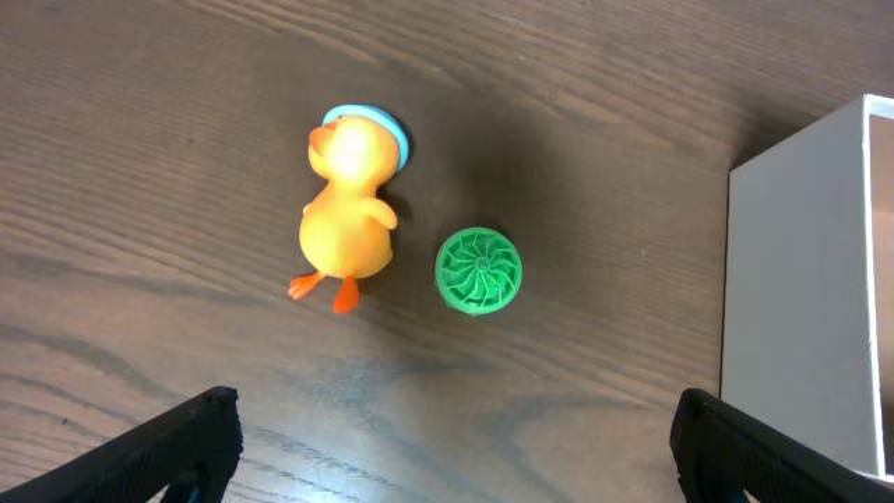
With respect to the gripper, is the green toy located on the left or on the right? right
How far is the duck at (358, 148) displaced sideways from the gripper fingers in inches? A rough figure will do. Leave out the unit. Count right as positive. -2
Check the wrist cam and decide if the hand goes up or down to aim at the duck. up
